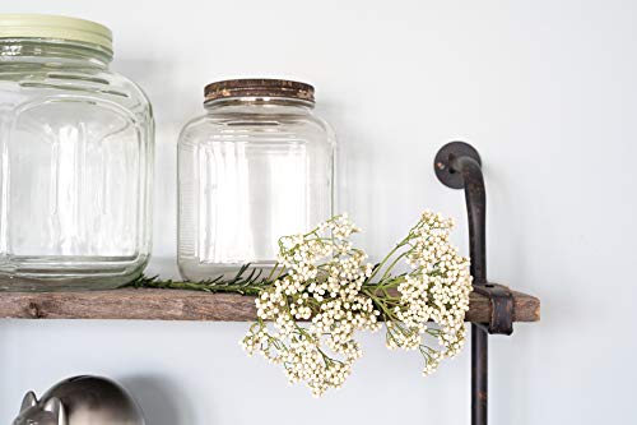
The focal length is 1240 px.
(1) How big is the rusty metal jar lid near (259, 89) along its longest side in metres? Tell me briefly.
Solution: It measures roughly 0.12 m.
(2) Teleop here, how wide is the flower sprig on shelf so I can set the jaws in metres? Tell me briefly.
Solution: About 0.16 m across.
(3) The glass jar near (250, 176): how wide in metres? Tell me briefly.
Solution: 0.18 m
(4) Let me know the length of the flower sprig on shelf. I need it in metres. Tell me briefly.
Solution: I'd put the flower sprig on shelf at 0.33 m.
